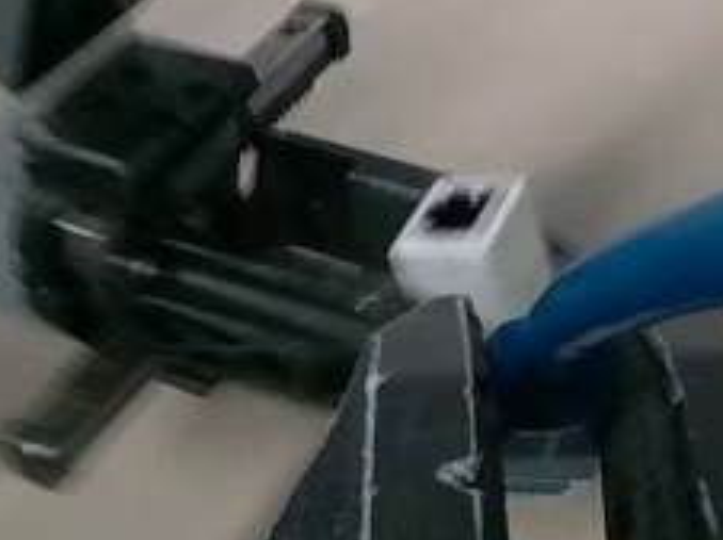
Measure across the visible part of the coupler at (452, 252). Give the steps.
Actual span ~ 2.8 cm
Edge pixels: (388, 252), (551, 252)
Span in the image = 551 - 388 = 163 px
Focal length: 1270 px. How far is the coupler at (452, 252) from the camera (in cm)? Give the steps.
Depth = focal length * actual span / span in the image = 1270 * 2.8 / 163 = 21.8 cm
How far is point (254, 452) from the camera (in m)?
0.26
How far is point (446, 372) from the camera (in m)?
0.08
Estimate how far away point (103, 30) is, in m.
0.23
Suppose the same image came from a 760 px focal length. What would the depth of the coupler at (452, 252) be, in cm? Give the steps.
Depth = focal length * actual span / span in the image = 760 * 2.8 / 163 = 13.1 cm
